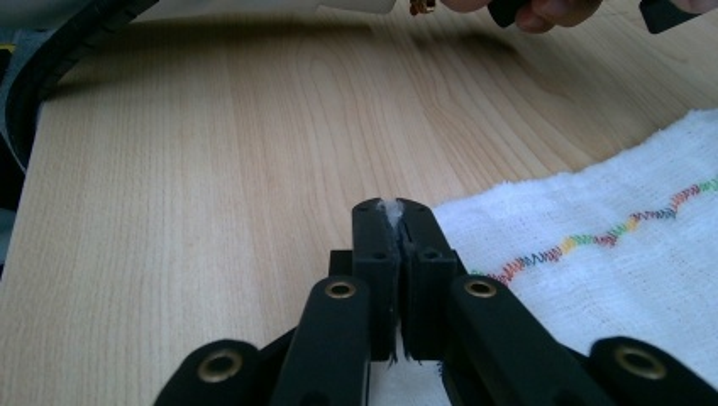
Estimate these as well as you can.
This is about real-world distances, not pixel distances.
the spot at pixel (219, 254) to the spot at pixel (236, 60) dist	0.111 metres.
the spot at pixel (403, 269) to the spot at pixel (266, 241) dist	0.072 metres.
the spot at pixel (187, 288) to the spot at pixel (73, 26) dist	0.125 metres.
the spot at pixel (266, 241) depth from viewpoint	0.139 metres.
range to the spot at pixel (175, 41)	0.197 metres.
